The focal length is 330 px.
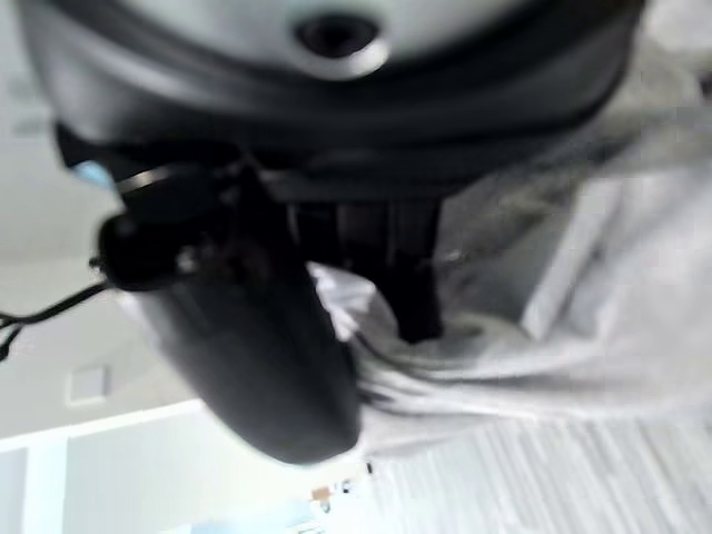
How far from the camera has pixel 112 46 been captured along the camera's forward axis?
46 mm

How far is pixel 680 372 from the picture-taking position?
8.8cm

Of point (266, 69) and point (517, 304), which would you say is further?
point (517, 304)

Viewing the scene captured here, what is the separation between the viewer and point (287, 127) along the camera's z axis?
5.7cm

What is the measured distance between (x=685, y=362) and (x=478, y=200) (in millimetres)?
68

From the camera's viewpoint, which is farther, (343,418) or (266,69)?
(343,418)

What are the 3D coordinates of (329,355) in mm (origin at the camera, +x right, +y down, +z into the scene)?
(-6, 18, 79)

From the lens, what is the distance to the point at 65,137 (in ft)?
0.229

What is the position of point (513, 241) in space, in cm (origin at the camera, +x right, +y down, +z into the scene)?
(4.1, -0.9, 8.7)

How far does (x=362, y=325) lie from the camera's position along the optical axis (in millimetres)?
91

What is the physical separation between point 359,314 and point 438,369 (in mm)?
26

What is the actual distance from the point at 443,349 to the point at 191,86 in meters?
0.078

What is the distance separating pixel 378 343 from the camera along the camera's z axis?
0.295ft

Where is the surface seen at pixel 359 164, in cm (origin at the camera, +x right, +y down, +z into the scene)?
(0.1, -2.2, 6.4)

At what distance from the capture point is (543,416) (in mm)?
100

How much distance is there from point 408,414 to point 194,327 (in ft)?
0.216

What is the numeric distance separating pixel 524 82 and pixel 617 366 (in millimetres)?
78

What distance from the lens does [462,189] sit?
3.01 inches

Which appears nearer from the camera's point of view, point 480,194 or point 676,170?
point 676,170

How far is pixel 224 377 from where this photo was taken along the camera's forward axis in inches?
2.67

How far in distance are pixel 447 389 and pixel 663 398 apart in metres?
0.057
